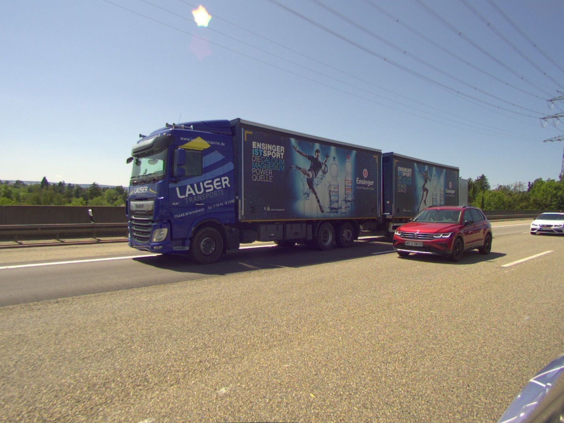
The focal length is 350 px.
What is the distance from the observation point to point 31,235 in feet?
43.3

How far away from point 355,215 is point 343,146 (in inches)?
103

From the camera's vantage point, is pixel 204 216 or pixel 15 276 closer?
pixel 15 276

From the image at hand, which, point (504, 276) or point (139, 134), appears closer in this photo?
point (504, 276)

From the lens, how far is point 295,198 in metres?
11.5

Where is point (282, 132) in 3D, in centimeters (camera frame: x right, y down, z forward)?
(3, -239, 1103)

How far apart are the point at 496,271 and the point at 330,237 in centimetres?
542

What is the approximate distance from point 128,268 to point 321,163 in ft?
23.6

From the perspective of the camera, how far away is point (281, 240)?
13.5 meters

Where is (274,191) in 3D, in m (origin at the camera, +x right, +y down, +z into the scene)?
(-0.24, -0.58, 10.85)

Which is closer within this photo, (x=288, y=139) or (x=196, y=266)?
(x=196, y=266)

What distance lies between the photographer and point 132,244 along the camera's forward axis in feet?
31.4

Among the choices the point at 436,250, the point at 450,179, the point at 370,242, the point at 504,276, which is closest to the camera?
the point at 504,276

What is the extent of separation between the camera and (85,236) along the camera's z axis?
47.0 feet

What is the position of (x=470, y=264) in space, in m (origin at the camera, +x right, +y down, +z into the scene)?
(5.10, 1.39, 9.87)

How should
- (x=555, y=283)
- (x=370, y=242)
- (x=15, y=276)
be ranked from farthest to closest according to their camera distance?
(x=370, y=242), (x=555, y=283), (x=15, y=276)

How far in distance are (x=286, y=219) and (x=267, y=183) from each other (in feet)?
4.40

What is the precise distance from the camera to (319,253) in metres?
11.7

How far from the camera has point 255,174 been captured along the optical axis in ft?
33.8

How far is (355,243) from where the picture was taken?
50.6 feet

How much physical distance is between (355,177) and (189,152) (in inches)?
261

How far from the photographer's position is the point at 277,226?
10985mm

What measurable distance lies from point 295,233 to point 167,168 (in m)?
4.87
